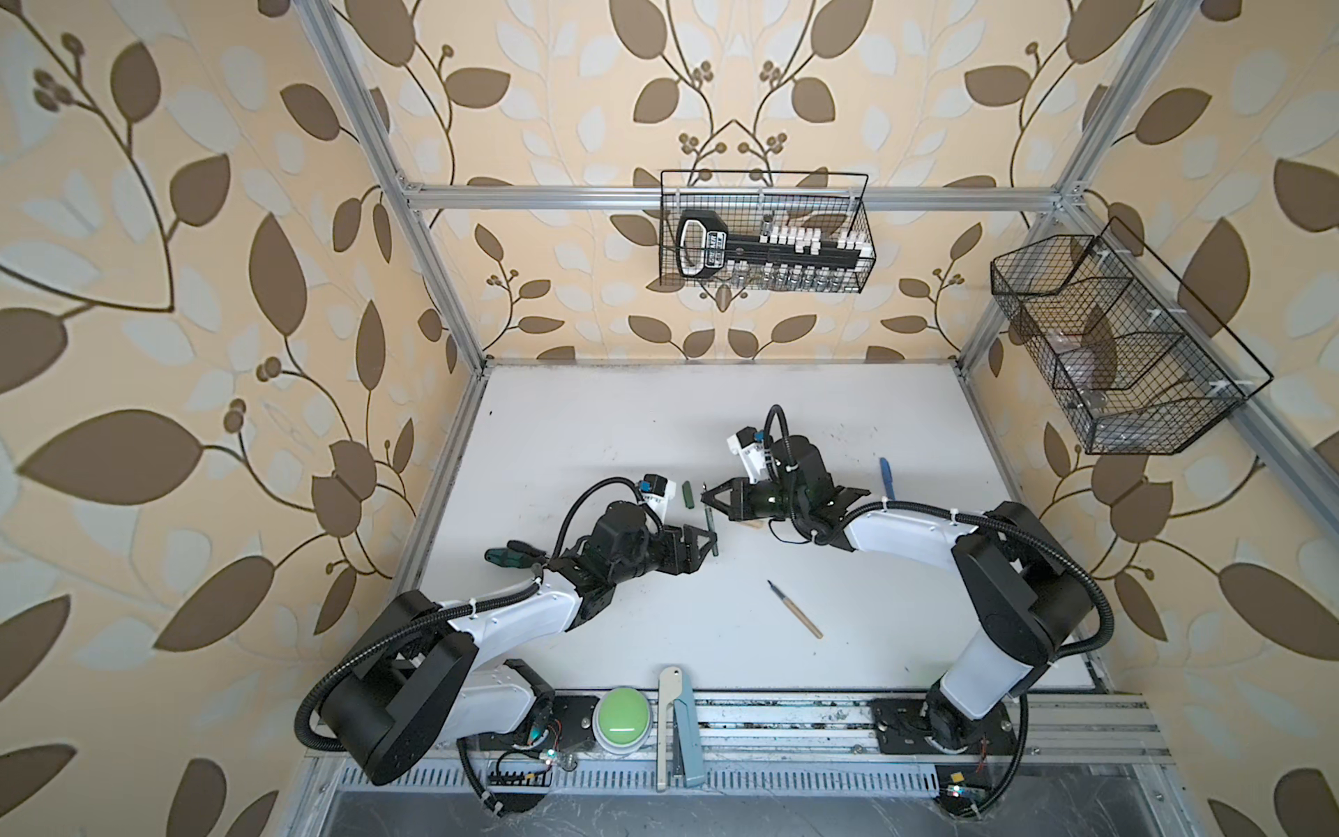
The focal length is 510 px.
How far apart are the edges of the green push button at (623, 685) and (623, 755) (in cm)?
9.0
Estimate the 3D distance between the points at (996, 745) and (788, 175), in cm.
94.9
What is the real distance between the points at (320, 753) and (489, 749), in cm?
35.1
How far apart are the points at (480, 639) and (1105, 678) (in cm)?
96.9
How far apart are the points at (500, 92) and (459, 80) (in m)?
0.061
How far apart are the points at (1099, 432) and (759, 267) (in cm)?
52.8
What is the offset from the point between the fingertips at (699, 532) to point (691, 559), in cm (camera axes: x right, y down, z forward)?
-1.3, 1.8, -9.6
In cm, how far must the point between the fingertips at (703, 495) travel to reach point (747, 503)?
10.8
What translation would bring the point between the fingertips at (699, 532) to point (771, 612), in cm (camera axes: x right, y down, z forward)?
12.1, 13.6, 0.8
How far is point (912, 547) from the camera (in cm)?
56.7
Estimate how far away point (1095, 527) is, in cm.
87.8
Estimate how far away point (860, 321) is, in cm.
116.8
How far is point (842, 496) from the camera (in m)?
0.720
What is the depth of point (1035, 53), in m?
0.772
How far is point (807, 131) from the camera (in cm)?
85.7
